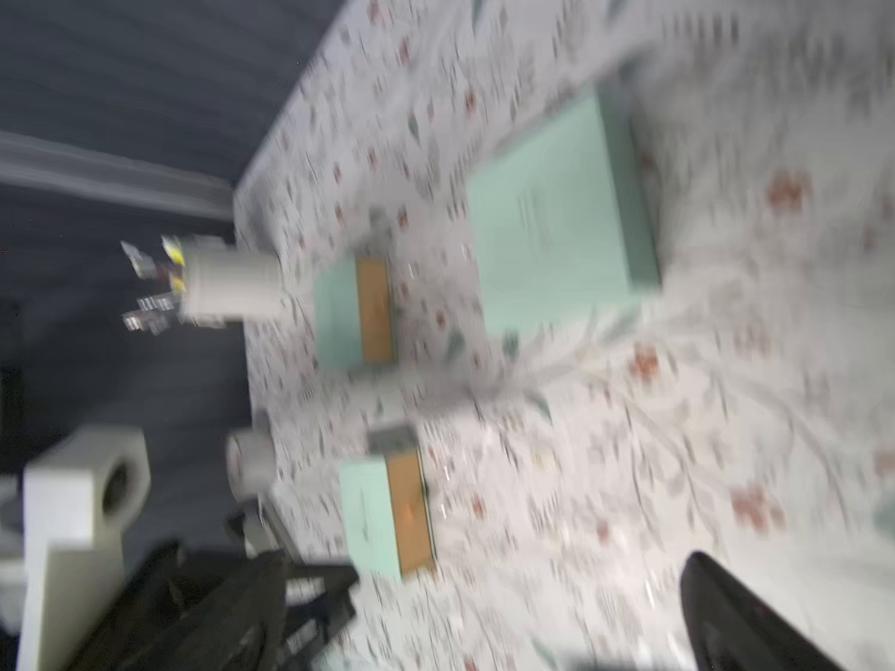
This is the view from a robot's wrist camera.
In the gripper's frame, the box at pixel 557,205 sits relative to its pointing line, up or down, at 5.7 cm up.
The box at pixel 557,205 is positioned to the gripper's right.
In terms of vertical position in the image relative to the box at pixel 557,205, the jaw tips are further down.
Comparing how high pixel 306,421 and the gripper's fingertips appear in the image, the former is higher.
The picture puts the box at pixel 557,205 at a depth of 20.6 cm.
